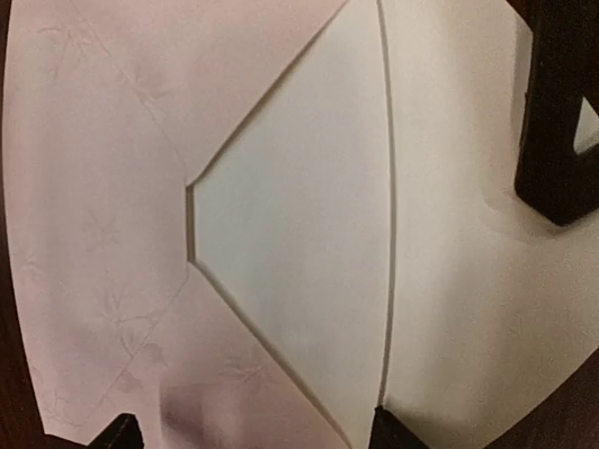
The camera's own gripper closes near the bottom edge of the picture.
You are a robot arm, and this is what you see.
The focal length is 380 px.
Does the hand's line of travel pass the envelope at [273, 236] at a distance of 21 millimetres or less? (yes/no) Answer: No.
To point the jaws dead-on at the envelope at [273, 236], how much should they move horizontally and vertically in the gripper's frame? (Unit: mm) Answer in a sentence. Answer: Aligning the claw with the envelope at [273, 236] in gripper coordinates takes 4 millimetres right and 50 millimetres up.
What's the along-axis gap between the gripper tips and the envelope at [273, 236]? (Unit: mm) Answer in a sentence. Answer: The approach-axis offset between the TCP and the envelope at [273, 236] is 19 millimetres.
